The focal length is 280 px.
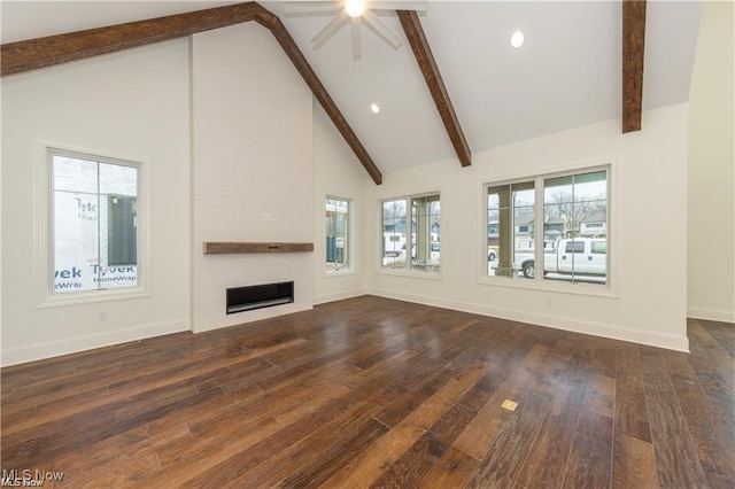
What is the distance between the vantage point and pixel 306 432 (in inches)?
74.7

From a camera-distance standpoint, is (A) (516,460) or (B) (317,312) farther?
(B) (317,312)

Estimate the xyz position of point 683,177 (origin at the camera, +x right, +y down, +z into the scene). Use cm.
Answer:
(366, -78, 326)

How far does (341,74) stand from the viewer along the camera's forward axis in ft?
15.8

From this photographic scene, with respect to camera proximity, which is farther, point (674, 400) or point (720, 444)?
point (674, 400)

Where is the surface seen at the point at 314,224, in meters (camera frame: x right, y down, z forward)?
(-1.04, -0.39, 5.49)

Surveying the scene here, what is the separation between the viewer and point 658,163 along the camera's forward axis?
3404 millimetres

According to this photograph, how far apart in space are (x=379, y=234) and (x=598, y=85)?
4470 millimetres

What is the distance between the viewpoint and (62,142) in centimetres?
308

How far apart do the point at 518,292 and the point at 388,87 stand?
394 centimetres

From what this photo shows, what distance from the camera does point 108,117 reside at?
3.36m

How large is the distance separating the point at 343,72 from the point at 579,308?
515 centimetres

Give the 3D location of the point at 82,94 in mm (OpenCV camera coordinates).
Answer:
(-3228, -1695, 3180)

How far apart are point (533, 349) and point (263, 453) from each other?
305cm

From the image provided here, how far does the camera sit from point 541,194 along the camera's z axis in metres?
4.37

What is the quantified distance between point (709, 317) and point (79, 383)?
8.21m

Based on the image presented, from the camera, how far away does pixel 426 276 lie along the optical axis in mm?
5723

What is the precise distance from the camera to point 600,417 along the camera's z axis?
2061 millimetres

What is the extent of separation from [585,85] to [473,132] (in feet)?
4.93

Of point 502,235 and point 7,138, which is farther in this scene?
point 502,235

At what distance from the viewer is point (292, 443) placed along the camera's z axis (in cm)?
179

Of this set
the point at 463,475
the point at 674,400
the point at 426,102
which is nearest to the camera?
the point at 463,475

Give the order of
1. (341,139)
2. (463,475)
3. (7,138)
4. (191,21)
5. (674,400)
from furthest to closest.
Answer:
(341,139), (191,21), (7,138), (674,400), (463,475)
